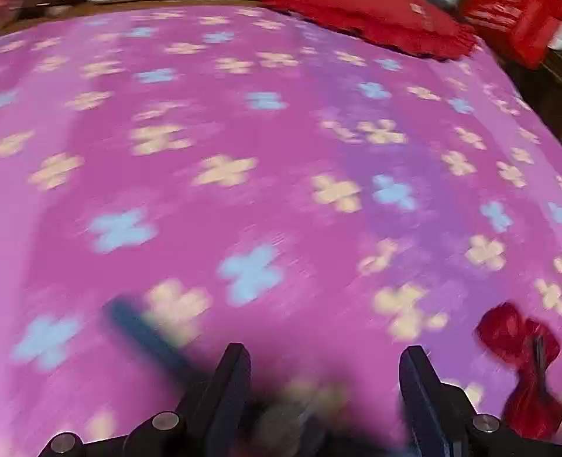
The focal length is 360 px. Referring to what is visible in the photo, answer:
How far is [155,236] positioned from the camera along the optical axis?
233 mm

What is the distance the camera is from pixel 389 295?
23.3 cm

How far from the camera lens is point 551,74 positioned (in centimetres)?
79.0

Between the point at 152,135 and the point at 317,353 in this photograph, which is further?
the point at 152,135

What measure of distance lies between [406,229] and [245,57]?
0.291 meters

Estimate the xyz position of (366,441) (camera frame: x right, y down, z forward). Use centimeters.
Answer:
(4.5, 11.7, 17.0)

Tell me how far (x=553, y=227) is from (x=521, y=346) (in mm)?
198

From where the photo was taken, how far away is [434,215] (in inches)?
11.39

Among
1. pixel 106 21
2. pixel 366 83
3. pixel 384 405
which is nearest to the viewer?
pixel 384 405

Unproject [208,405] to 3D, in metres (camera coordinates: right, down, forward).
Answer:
(-0.019, 0.043, 0.082)

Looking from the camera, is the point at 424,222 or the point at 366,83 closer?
the point at 424,222

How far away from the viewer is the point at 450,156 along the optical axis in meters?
0.355

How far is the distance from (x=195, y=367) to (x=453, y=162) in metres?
0.319

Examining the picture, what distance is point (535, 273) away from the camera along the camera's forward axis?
0.886 ft

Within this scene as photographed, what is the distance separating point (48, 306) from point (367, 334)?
20.4 centimetres

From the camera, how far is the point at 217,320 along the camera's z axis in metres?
0.204

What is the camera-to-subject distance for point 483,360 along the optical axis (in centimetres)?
21.0

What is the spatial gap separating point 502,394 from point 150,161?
1.044ft

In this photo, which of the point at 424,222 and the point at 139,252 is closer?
the point at 139,252

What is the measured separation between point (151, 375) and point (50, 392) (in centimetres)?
6.5

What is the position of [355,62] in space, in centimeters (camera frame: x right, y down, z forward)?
(9.7, -23.3, 45.7)

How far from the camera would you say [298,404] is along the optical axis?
177 mm

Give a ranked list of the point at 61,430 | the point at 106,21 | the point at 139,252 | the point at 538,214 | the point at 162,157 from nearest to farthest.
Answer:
the point at 61,430 → the point at 139,252 → the point at 162,157 → the point at 538,214 → the point at 106,21
